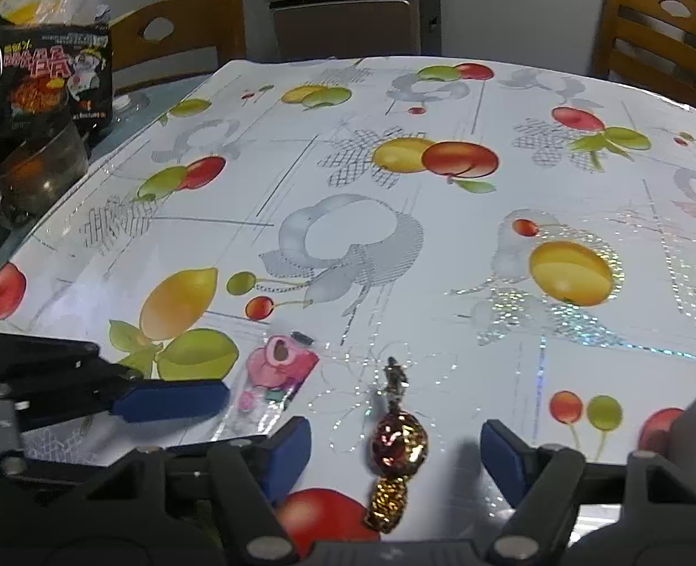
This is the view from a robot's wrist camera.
The depth of the surface at (572, 227) exceeds that of the gold-wrapped candy @ (396, 448) by 9.3 cm.
Given the surface at (146, 49) and the surface at (355, 423), the farther one from the lens is the surface at (146, 49).
The distance between the camera and the surface at (387, 17) comes out to 90.0 cm.
The depth of the surface at (248, 366) is 21.5 cm.
The range from the camera to the surface at (509, 333) is 20.4 cm.
The depth of the surface at (479, 7) is 109.0 cm.
